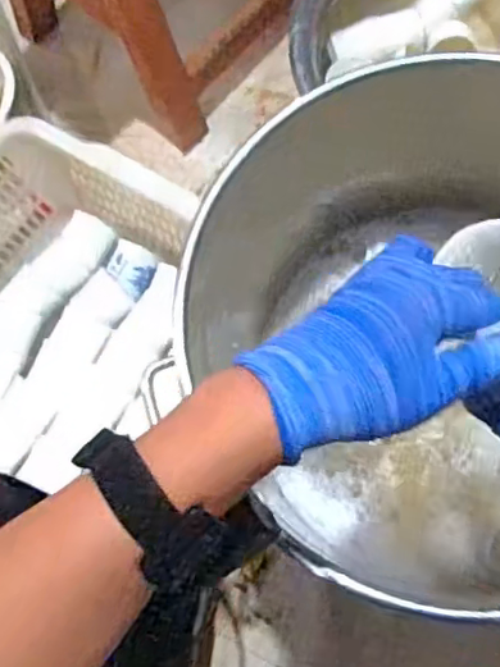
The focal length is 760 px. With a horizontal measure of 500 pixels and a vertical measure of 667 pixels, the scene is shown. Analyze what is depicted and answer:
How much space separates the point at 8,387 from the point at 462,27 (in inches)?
28.32

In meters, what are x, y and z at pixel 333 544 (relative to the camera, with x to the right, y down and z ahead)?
(0.081, 0.196, 0.737)

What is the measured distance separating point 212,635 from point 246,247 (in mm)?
435

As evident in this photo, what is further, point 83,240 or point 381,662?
point 83,240

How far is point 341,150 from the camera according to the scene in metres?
0.904

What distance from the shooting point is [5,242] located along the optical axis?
3.345 feet

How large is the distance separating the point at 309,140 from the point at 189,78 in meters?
0.218

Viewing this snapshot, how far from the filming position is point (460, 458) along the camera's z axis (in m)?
0.749

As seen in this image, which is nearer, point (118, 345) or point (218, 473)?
point (218, 473)

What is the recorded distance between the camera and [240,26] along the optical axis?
101.4 centimetres

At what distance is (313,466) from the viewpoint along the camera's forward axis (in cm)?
77.5

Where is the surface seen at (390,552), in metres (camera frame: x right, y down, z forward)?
(0.134, 0.203, 0.732)

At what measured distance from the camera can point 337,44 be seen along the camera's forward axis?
932 mm

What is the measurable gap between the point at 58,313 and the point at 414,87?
1.695 feet

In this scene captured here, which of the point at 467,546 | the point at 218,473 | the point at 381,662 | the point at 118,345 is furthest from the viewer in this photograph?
the point at 118,345

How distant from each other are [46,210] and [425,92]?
514 mm

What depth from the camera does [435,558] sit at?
2.375 ft

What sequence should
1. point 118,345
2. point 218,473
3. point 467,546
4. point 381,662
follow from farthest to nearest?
point 118,345, point 381,662, point 467,546, point 218,473

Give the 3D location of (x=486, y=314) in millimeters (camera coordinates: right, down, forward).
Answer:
(121, -10, 380)

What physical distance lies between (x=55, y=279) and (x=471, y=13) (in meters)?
0.631

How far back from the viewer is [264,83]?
3.546 feet

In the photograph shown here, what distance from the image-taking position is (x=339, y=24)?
934 mm
